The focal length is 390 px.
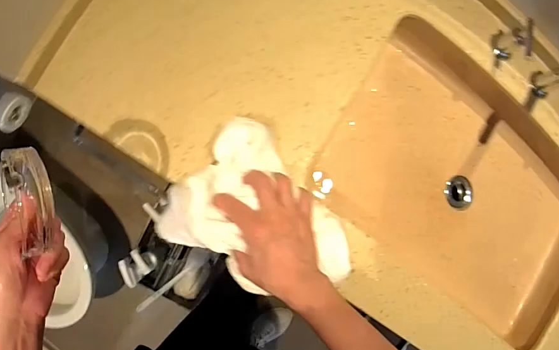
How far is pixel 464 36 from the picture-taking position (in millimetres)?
595

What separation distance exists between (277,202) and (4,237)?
0.30 meters

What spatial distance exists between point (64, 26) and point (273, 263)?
475 mm

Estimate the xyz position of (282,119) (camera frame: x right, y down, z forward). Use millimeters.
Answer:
(6, -78, 553)

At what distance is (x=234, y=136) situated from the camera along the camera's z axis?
50.1 centimetres

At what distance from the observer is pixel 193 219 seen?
1.520 ft

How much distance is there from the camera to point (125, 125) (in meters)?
0.54

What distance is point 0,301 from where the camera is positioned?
276 millimetres

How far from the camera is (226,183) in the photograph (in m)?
0.50

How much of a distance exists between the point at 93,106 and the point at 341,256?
426 mm

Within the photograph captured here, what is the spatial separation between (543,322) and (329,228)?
541 millimetres

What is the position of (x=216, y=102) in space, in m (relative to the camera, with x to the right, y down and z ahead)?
(-0.088, -0.105, 0.548)

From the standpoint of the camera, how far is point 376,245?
1.841 feet

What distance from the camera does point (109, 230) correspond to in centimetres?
127.3

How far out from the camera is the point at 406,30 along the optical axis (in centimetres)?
67.0

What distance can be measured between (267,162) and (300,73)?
0.15 metres

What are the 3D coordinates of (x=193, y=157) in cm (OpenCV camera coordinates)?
(-12.0, -2.5, 54.0)
